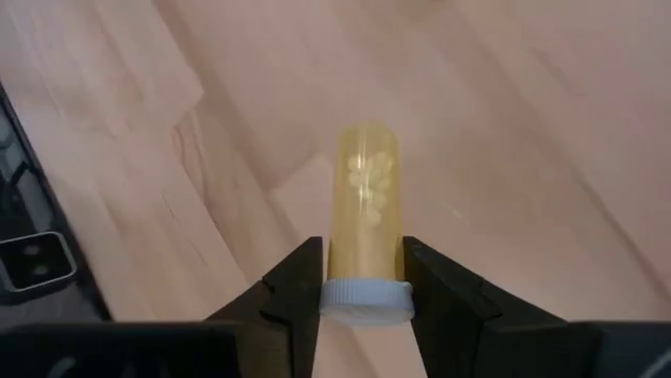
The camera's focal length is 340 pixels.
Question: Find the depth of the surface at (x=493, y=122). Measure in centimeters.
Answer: Close to 15.1 cm.

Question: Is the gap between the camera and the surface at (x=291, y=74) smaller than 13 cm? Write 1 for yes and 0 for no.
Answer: 0

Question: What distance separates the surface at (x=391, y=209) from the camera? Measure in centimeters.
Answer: It's about 10.1 cm away.

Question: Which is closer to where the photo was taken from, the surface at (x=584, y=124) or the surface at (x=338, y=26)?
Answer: The surface at (x=584, y=124), it seems.

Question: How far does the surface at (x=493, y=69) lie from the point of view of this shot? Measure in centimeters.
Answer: The depth is 14.9 cm.

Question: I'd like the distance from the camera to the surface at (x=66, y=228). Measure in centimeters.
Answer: About 29.9 cm.

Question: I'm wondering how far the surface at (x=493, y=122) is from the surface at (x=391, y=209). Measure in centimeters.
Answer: Approximately 8.2 cm.

